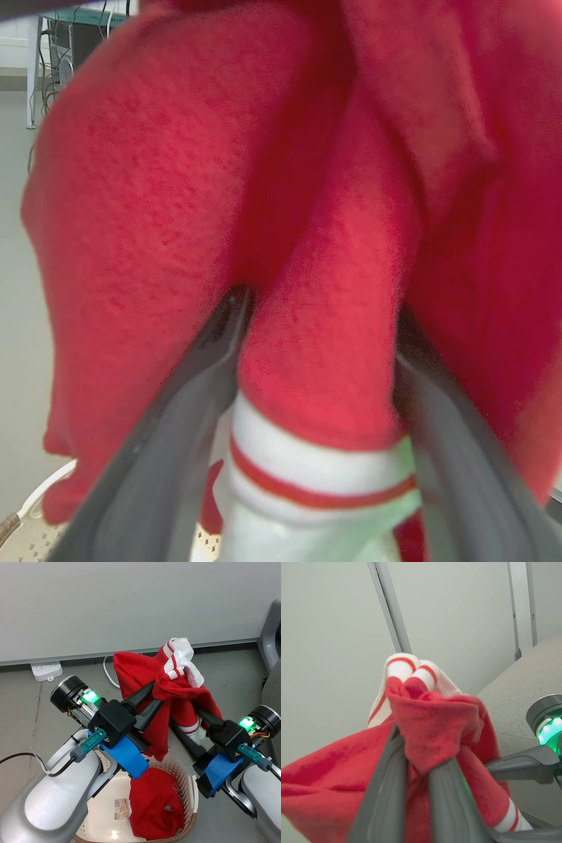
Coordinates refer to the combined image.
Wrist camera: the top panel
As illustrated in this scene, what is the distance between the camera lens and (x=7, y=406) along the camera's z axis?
0.636m

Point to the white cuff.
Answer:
(319,460)

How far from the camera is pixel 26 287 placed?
0.883 metres

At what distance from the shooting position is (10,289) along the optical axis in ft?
2.842

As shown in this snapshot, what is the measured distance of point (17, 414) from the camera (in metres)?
0.625

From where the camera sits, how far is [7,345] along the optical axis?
74.1cm

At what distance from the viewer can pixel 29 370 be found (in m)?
0.701

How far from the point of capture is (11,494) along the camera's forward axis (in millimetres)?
528
